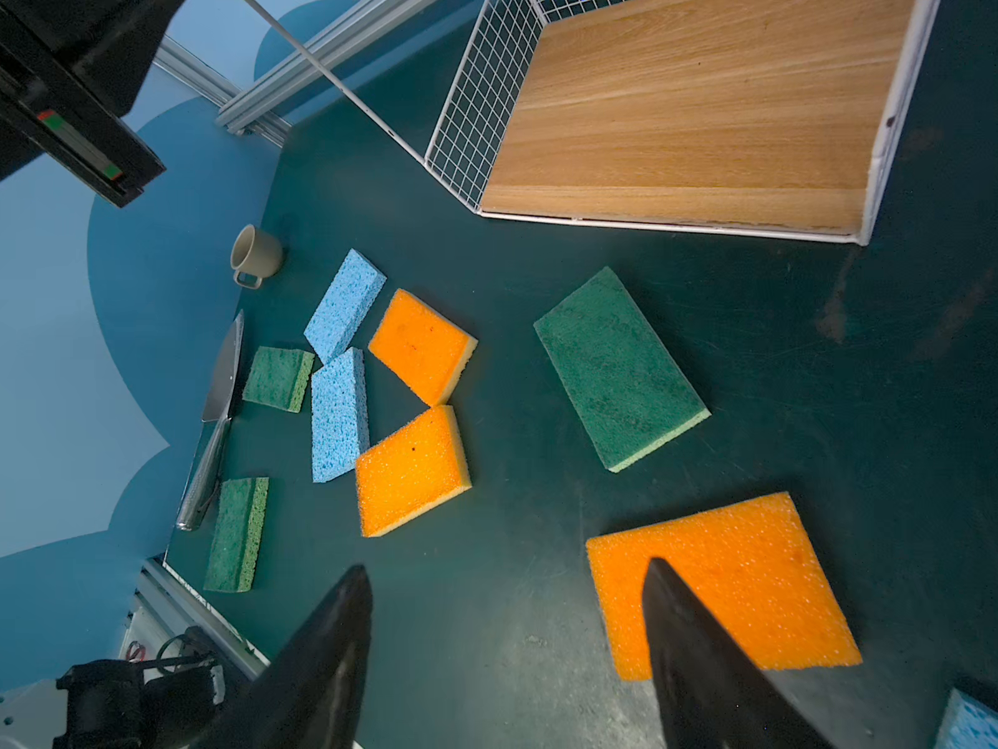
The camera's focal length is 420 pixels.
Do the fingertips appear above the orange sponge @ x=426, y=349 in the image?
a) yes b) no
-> b) no
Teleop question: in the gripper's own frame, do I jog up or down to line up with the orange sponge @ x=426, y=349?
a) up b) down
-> b) down
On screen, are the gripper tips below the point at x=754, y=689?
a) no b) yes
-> a) no
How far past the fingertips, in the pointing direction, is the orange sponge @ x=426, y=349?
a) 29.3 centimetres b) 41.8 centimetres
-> a) 29.3 centimetres
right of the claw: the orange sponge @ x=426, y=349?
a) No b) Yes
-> a) No
